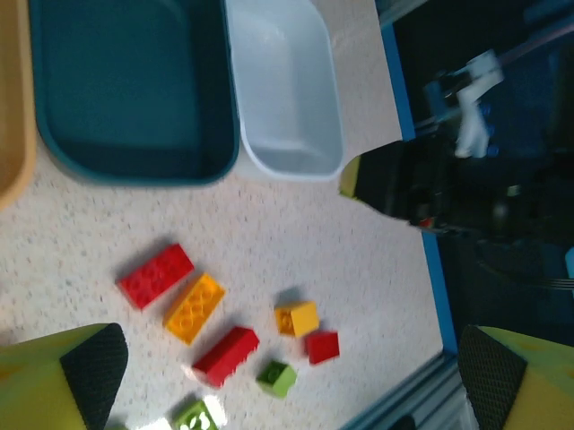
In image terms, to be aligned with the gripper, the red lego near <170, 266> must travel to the right.
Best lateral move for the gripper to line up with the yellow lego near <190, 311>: left.
